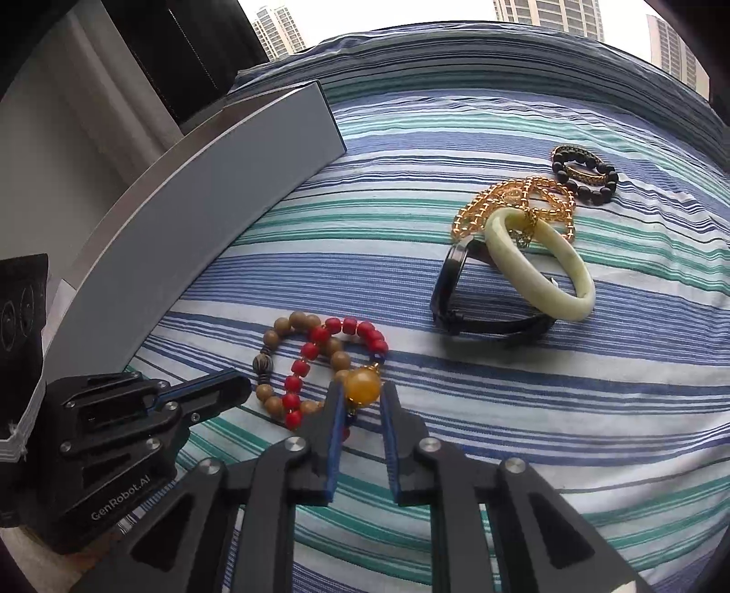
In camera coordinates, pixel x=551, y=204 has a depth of 17 centimeters.
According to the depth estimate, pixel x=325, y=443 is 8 centimeters from the camera.
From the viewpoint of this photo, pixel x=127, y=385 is 12 centimeters away.
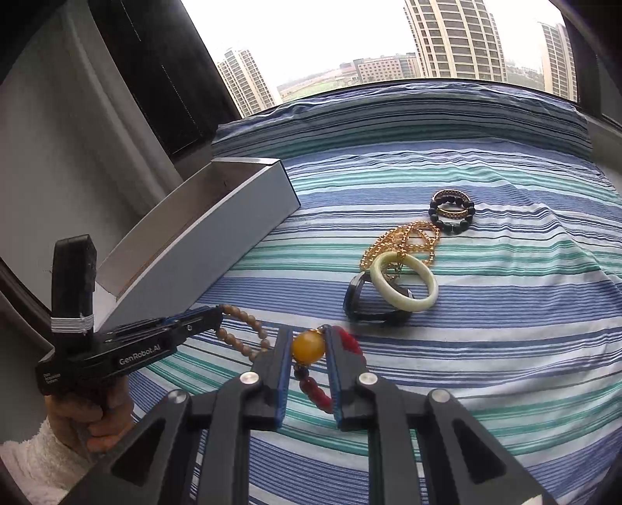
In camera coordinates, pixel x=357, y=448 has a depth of 16 centimeters.
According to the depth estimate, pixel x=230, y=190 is 61 centimeters from the camera.
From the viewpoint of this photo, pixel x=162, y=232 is 54 centimeters away.
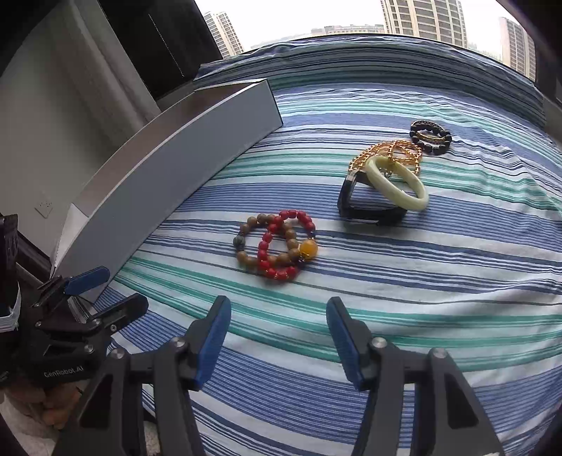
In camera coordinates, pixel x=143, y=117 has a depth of 67 centimeters.
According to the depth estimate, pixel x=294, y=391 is 14 centimeters from the camera.
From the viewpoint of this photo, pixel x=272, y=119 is 34 centimeters away.
